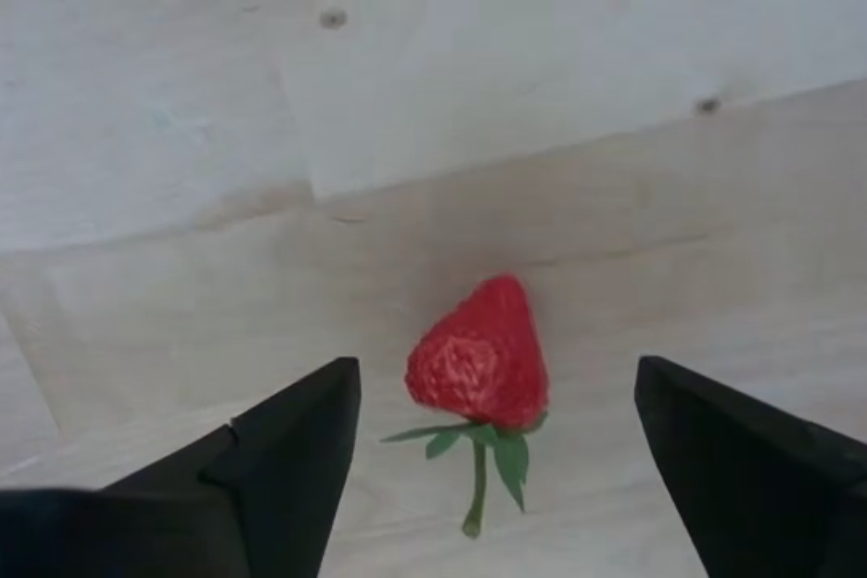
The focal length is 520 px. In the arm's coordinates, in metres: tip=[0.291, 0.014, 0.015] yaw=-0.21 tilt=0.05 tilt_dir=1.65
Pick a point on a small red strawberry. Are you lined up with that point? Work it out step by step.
Small red strawberry: pixel (479, 349)
Going straight down, the gripper lands at: (503, 384)
Gap right in the picture ≈ -0.005 m
Gap up in the picture ≈ 0.008 m
Picture right, in the arm's axes = (cos(yaw), sin(yaw)) = (cos(-0.21), sin(-0.21)) = (0.978, -0.208)
Picture up, in the arm's axes = (-sin(yaw), cos(yaw)) = (0.208, 0.978)
Move = gap right × picture right + gap up × picture up = -0.005 × (0.978, -0.208) + 0.008 × (0.208, 0.978) = (-0.003, 0.009) m
Target = tip + move = (0.291, 0.014) + (-0.003, 0.009) = (0.288, 0.023) m
Distance to move = √((-0.003)² + 0.009²) = 0.009 m
Lined up (within 0.02 m)? 0.009 < 0.02, so yes
